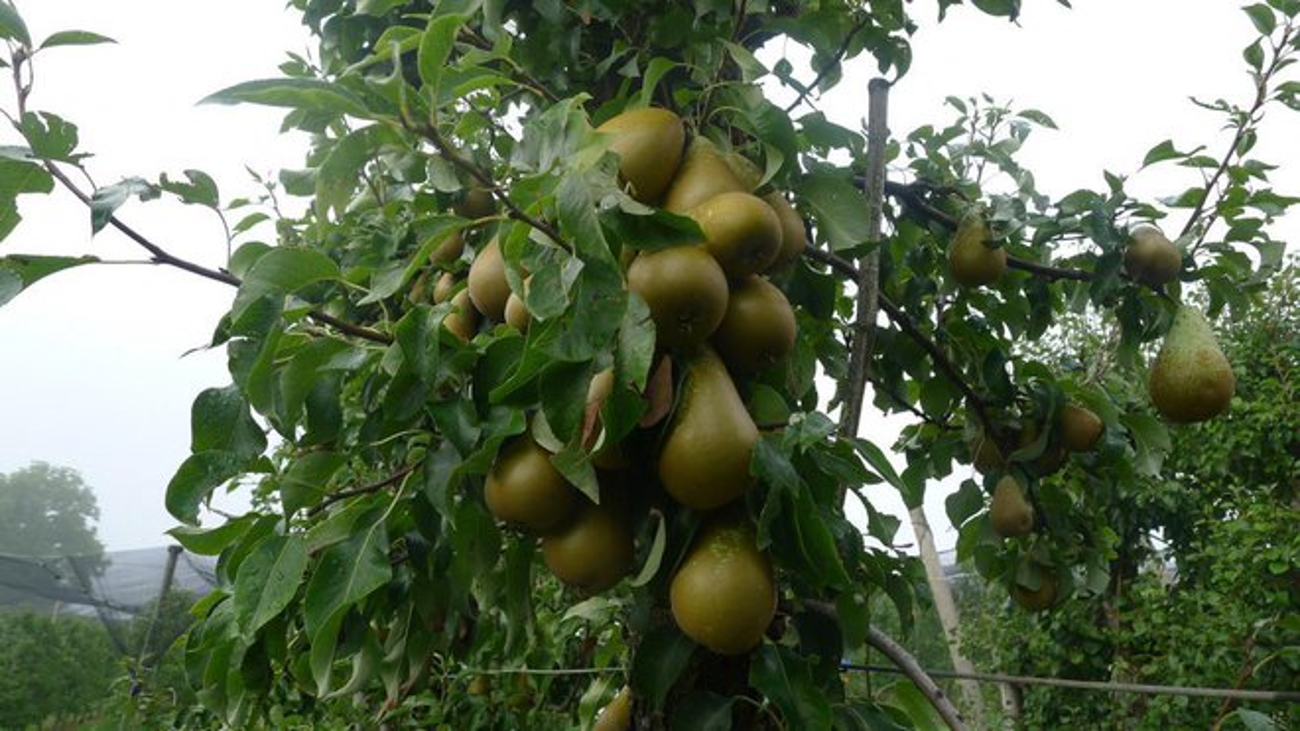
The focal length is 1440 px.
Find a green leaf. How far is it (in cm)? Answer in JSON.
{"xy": [292, 97], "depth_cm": 79.8}
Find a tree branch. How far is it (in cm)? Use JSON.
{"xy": [867, 261], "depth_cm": 113.4}
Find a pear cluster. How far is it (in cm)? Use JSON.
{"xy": [690, 345], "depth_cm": 86.7}
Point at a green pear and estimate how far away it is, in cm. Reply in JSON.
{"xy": [708, 438], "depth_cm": 82.5}
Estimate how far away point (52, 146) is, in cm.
82.0
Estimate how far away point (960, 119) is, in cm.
147.3
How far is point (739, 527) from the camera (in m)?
0.859
